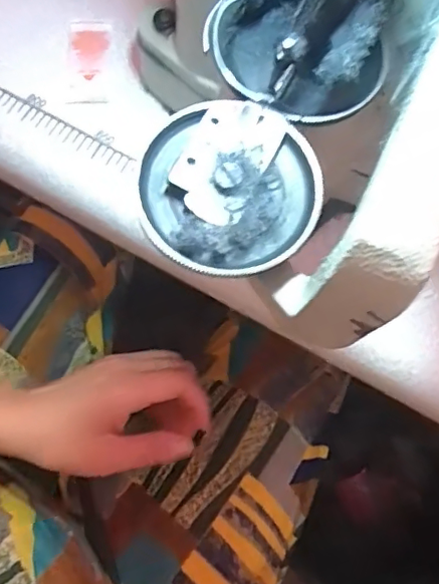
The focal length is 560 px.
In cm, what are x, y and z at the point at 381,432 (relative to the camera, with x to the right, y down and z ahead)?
(23.0, 19.5, 84.8)

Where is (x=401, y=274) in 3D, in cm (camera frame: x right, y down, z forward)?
(3.9, -0.5, 12.4)

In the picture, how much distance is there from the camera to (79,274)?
0.492 metres

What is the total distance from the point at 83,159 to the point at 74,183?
0.016 m

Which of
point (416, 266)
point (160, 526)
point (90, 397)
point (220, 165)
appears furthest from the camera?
point (160, 526)

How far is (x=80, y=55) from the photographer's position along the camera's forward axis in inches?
13.32

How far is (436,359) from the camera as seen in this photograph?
31.8cm

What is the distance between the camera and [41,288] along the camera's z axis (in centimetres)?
47.1

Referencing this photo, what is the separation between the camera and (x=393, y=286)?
127 mm

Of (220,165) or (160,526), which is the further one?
(160,526)

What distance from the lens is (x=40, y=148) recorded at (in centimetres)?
32.5

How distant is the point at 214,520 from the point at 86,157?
11.17 inches

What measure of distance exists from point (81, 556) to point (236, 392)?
162 mm

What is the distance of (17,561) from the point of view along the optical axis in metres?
0.371

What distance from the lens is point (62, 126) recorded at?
0.328 metres

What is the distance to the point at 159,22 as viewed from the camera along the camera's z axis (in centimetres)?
28.8

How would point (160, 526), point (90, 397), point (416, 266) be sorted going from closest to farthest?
point (416, 266) < point (90, 397) < point (160, 526)

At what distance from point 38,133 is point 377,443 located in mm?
688

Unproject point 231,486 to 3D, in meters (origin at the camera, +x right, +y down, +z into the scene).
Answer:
(0.008, 0.143, 0.450)

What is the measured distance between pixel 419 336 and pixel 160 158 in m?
0.204

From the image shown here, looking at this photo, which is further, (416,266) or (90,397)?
(90,397)

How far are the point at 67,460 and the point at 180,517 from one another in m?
0.119
